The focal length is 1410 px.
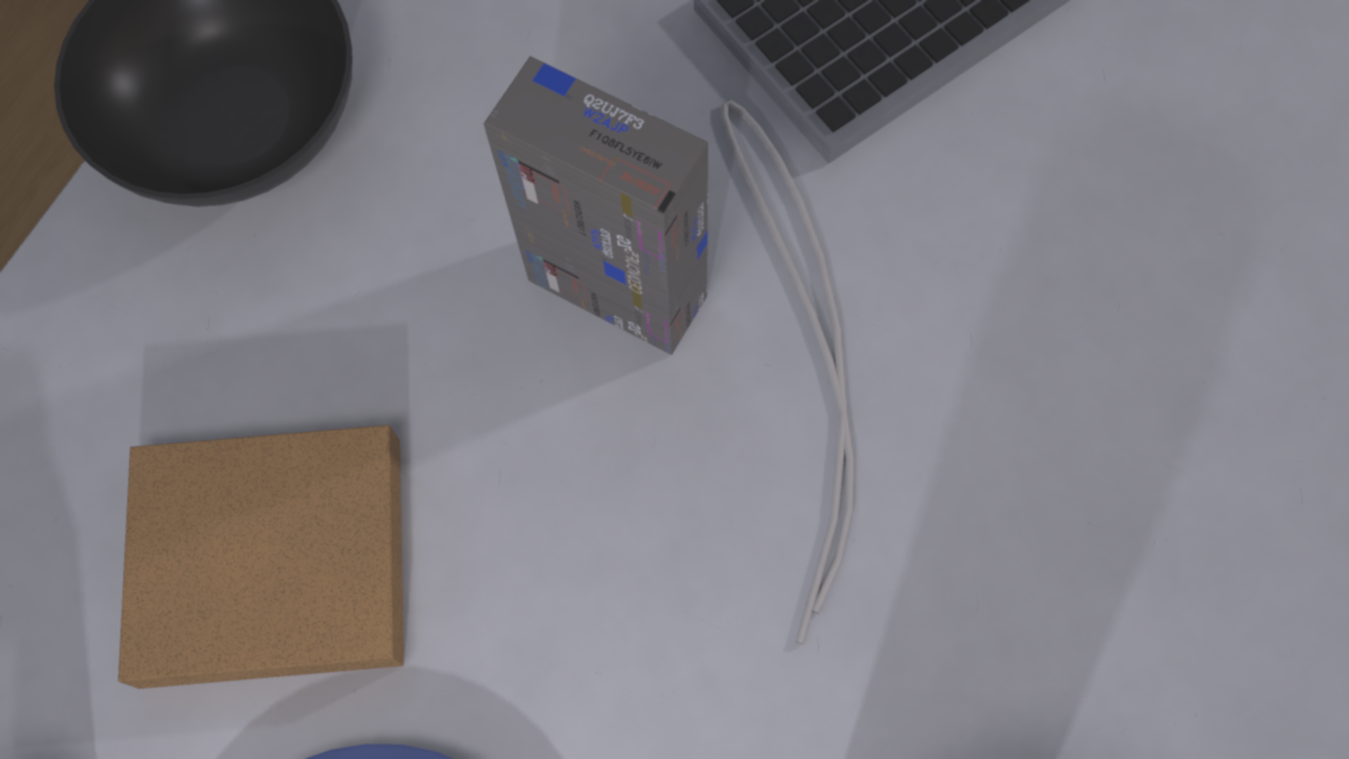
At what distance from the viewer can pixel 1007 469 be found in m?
0.747

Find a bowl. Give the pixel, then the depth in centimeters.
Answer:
[202, 92], 83.1 centimeters

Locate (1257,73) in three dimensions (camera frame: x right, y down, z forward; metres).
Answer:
(0.341, -0.179, 0.826)

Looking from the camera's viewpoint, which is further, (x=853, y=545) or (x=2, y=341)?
(x=2, y=341)

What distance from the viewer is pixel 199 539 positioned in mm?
714

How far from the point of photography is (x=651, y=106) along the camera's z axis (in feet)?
2.711

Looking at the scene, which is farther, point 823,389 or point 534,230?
point 823,389

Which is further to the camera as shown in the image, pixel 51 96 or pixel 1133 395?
pixel 51 96

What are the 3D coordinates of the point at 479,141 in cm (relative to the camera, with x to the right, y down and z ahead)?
(-11.3, -13.9, 82.1)

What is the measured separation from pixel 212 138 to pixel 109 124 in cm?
5.6

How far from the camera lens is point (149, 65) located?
82.5 cm

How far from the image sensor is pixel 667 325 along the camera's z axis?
0.733 meters

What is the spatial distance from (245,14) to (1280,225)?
1.994 ft

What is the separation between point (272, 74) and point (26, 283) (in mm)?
183

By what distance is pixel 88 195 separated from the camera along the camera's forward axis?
81.4 cm

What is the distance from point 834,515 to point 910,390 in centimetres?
8.3

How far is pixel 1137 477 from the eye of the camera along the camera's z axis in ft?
2.443

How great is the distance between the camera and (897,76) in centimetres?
81.0
